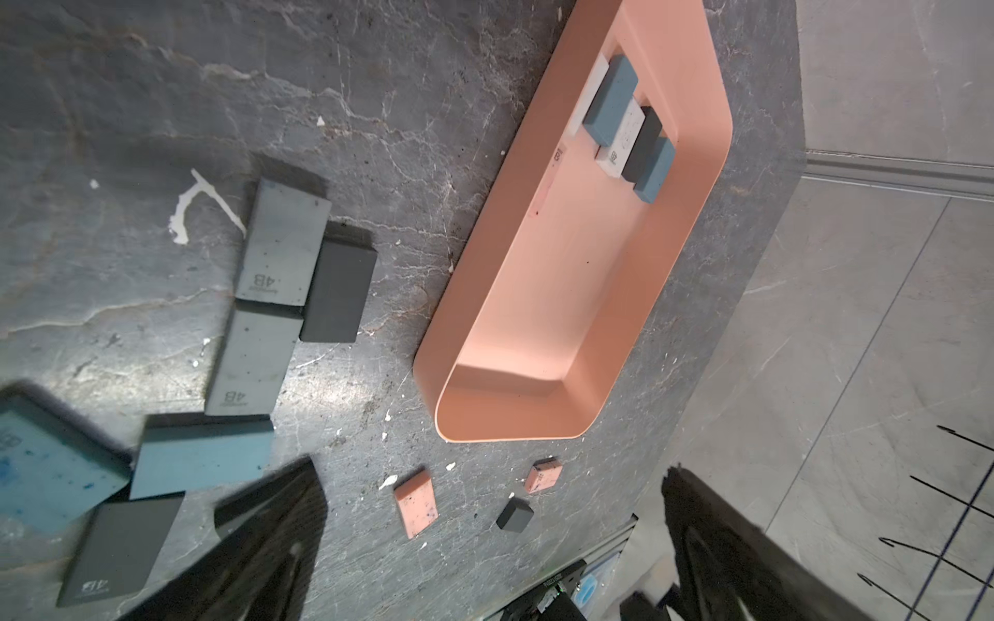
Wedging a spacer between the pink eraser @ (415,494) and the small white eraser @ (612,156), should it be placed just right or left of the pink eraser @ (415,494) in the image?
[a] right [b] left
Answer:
a
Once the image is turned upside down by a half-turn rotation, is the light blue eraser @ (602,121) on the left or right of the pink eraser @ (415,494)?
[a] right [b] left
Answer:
b
